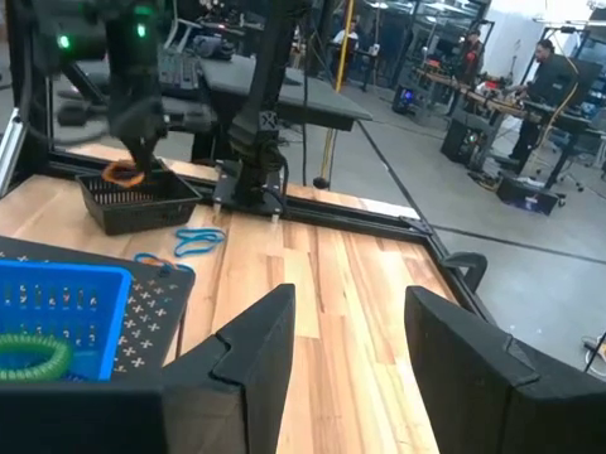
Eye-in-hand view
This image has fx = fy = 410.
Query: Tell me how far the end effector's fingertips are from the blue bin at <61, 300>.
Result: 20.6 cm
